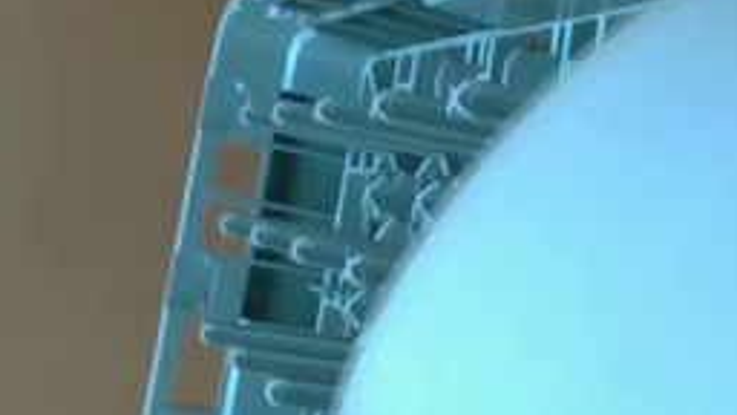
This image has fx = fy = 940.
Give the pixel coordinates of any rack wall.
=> (263, 177)
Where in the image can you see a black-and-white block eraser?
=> Not visible
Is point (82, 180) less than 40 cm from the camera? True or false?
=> False
